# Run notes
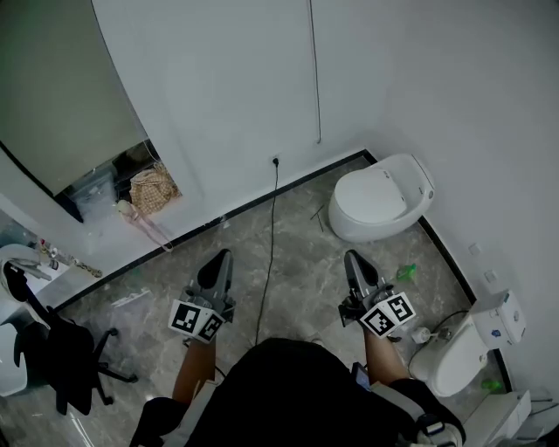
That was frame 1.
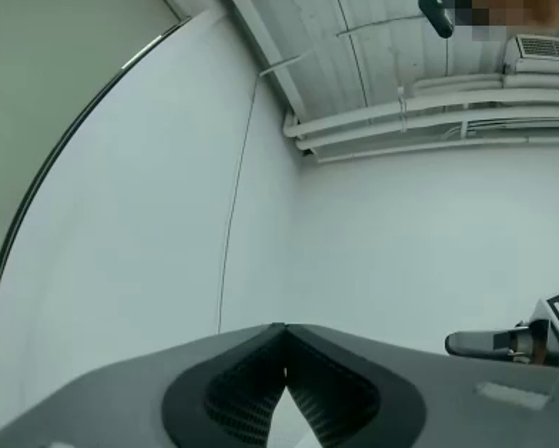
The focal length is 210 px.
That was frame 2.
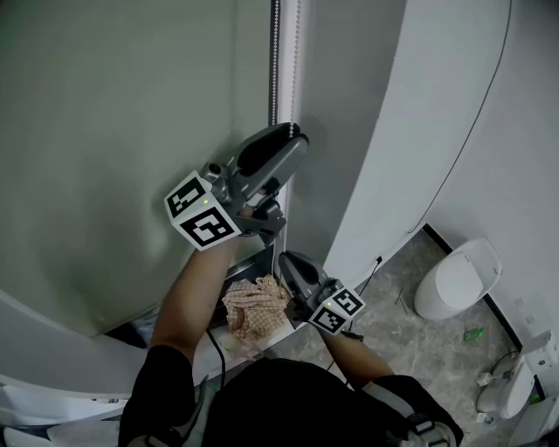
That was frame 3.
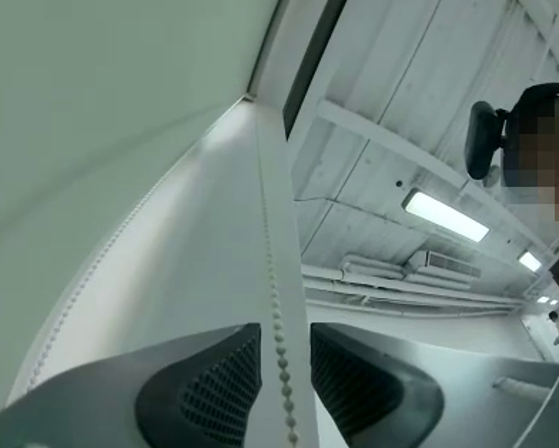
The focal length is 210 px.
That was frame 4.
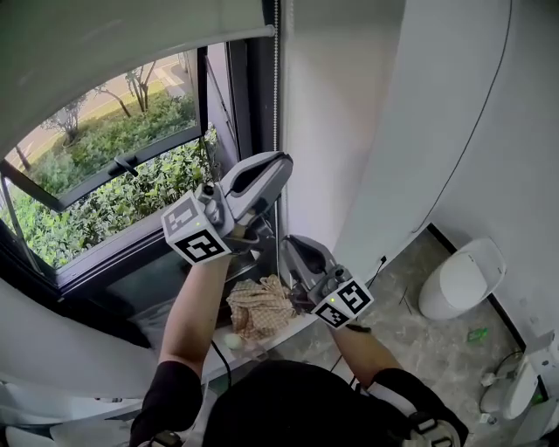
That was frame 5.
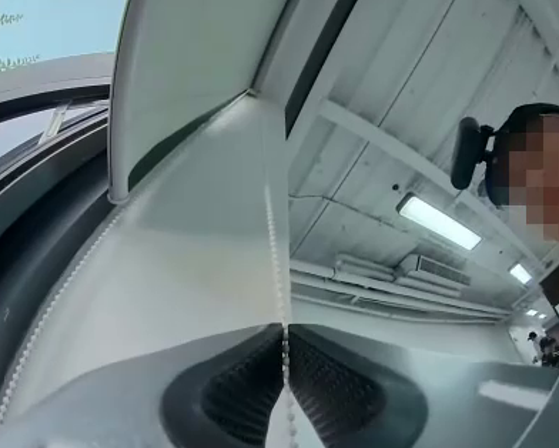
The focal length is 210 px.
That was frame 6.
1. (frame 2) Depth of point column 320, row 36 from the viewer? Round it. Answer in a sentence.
It's roughly 4 ft from the lens.
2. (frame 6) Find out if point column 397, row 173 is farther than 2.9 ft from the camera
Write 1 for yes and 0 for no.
1
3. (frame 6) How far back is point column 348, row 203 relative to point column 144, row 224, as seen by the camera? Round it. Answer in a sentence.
Point column 348, row 203 is farther by 5 ft.
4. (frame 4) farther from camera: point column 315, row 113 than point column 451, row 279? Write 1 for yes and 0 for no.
0
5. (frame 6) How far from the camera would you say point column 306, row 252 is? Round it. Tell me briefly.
About 7 ft from the camera.
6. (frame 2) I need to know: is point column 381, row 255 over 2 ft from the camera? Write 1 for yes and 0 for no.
1
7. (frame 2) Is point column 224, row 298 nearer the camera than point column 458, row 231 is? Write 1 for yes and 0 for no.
1
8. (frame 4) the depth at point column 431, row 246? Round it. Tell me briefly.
Around 7 ft.
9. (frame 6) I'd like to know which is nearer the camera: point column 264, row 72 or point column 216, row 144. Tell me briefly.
Going with point column 216, row 144.
